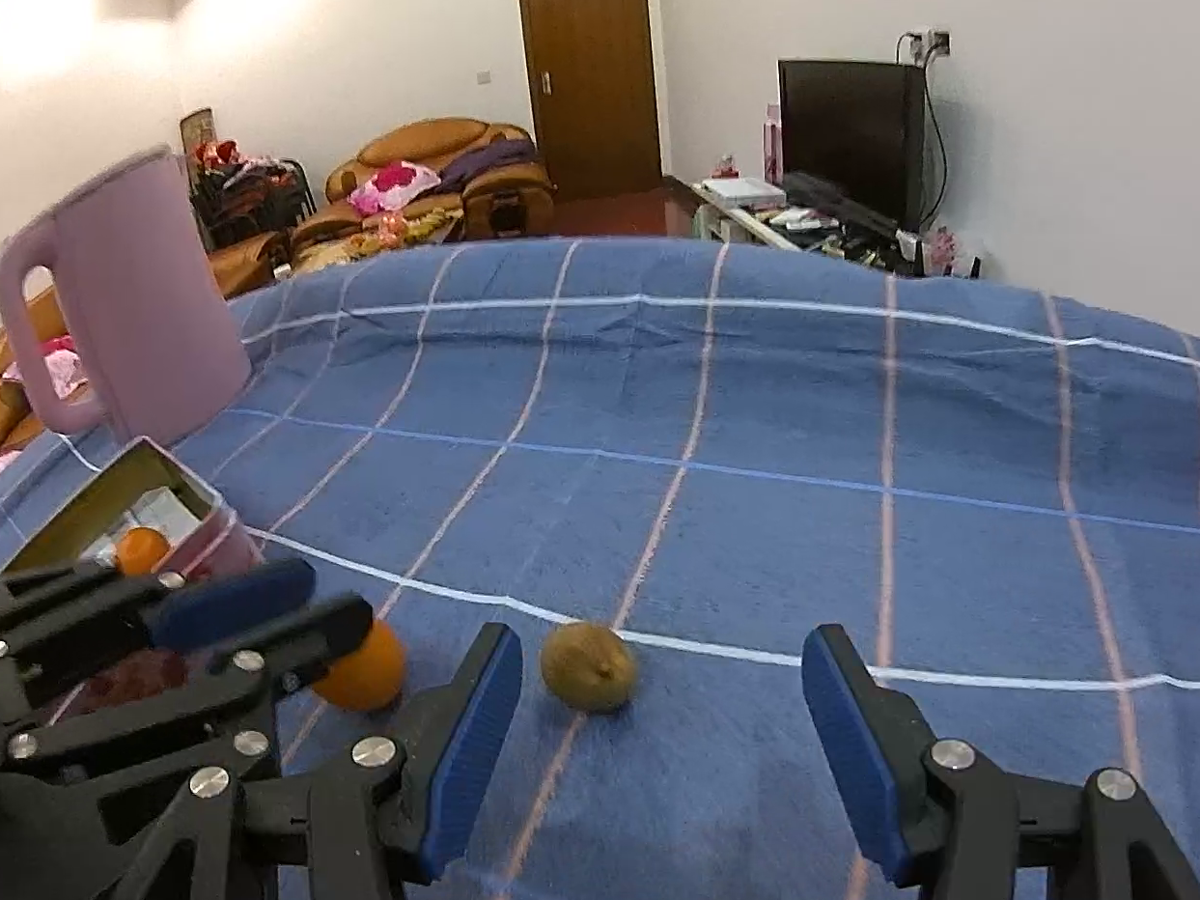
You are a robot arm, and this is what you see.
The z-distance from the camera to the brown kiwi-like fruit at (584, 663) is 16.3 cm.
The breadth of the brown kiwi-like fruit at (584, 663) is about 2.9 cm.
